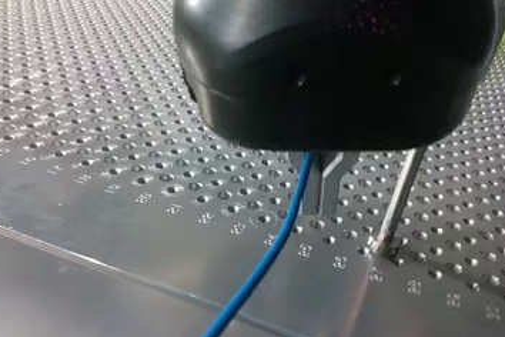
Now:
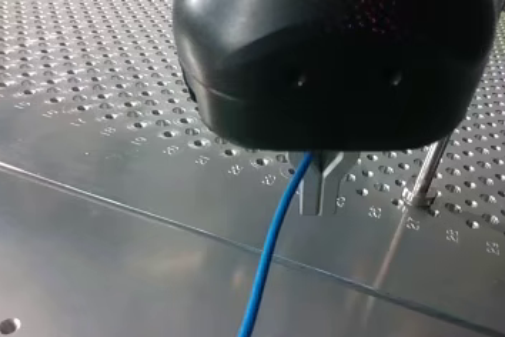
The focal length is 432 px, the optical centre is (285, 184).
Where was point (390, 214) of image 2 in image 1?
[354, 264]
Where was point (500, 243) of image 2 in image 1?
[461, 295]
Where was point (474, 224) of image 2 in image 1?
[437, 274]
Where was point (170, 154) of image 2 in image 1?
[142, 203]
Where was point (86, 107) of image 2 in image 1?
[63, 153]
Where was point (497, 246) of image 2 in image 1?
[458, 298]
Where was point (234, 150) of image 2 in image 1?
[206, 197]
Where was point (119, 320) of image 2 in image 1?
out of view
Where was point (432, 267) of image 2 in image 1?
[392, 322]
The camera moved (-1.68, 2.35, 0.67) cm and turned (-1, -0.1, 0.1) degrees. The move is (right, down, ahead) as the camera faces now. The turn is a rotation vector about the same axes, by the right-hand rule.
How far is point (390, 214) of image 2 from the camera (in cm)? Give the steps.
Same point in image 1: (354, 264)
Lens distortion: small
Without the rotation = (354, 264) rotated by (1, 0.1, -0.1) degrees = (355, 256)
Parallax in y = 256 - 214 = 42 px
Pixels from centre = 256 - 184 = 72 px
Depth = (focal length · move down - pixels from centre · move ahead) / parallax = (432 · 2.35 - 72 · 0.67) / 42 = (1015.2 - 48.24) / 42 = 966.96 / 42 = 23.0 cm
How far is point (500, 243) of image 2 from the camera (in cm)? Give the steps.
Same point in image 1: (461, 295)
Lens distortion: small
Without the rotation = (461, 295) rotated by (1, 0.1, -0.1) degrees = (461, 287)
Parallax in y = 287 - 243 = 44 px
Pixels from centre = 287 - 184 = 103 px
Depth = (focal length · move down - pixels from centre · move ahead) / parallax = (432 · 2.35 - 103 · 0.67) / 44 = (1015.2 - 69.01) / 44 = 946.19 / 44 = 21.5 cm
